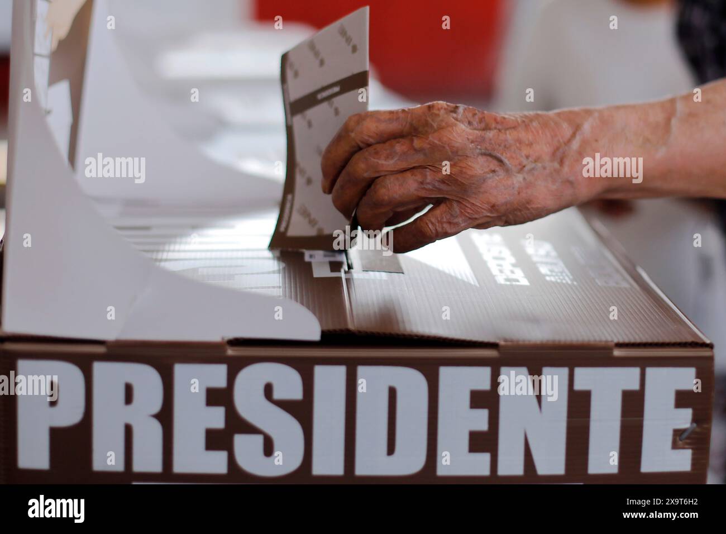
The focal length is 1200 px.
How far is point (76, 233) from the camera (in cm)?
47.3
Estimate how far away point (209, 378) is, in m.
0.474
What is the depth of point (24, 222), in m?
0.470
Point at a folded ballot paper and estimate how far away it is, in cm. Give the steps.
Position in the image: (316, 123)
Endpoints: (296, 249), (342, 18)
Apparent size = √((342 − 296)² + (249 − 18)²) = 236 px
Actual size ≈ 10.8 cm
Depth = focal length × actual size / apparent size = 1200 × 10.8 / 236 = 54.9 cm
